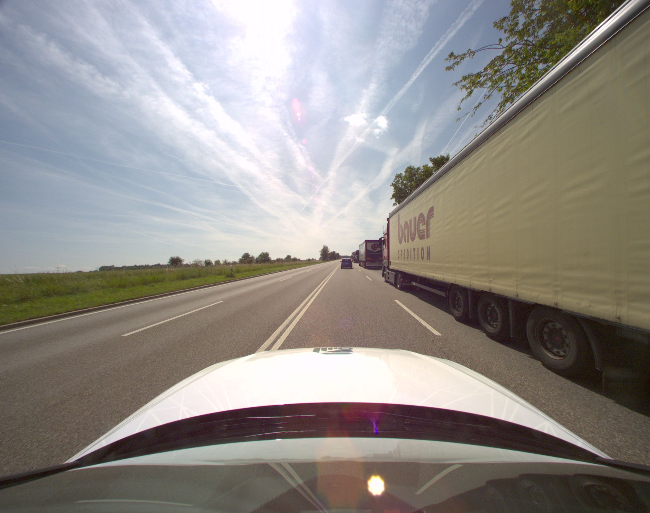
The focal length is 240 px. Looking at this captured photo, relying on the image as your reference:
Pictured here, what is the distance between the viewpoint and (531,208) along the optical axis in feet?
11.4

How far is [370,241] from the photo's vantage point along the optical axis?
32.4 m

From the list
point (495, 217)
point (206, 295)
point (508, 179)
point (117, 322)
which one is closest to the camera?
point (508, 179)

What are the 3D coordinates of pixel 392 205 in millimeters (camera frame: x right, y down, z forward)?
(6698, -5189, 25905)

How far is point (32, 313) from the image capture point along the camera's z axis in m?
6.61

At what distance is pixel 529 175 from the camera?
3503mm

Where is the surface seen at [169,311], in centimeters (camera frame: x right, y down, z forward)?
(-484, 168, 737)

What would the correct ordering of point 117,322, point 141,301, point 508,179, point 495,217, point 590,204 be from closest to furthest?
point 590,204, point 508,179, point 495,217, point 117,322, point 141,301

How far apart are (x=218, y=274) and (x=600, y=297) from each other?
20.8 m

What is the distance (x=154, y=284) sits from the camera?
12.7m

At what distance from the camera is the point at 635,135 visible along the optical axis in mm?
2241

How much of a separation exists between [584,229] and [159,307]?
33.5ft

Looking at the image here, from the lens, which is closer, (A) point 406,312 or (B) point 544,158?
(B) point 544,158

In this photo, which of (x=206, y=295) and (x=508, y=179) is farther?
(x=206, y=295)

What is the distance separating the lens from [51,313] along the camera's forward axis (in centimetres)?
672

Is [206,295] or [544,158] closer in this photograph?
[544,158]

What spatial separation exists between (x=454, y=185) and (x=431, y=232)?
1798mm

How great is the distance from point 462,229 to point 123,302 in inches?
441

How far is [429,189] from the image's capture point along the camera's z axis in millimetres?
7396

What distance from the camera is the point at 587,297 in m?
2.69

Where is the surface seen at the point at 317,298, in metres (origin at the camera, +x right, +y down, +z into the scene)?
(-0.47, 1.65, 9.43)

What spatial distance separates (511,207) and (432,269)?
3586mm

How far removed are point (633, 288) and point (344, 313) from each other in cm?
524
